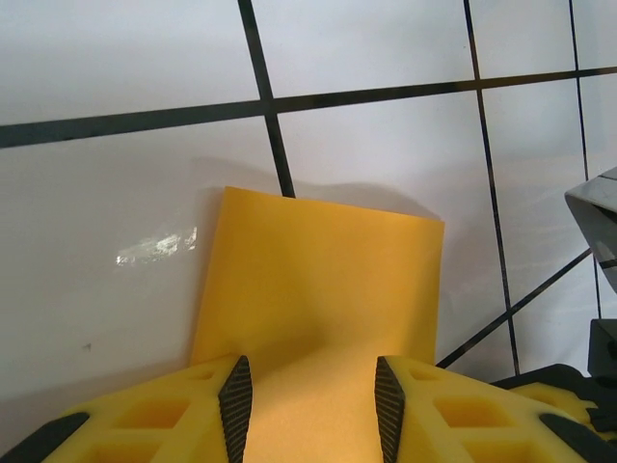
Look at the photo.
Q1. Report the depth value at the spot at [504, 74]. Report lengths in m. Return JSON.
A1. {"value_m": 0.165}

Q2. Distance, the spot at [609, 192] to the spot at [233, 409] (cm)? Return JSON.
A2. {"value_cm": 11.0}

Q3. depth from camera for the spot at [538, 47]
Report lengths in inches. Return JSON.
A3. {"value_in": 7.2}

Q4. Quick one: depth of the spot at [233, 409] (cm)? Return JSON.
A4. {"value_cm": 8.0}

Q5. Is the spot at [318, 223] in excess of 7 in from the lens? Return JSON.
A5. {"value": false}

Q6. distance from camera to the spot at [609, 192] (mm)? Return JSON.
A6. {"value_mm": 101}

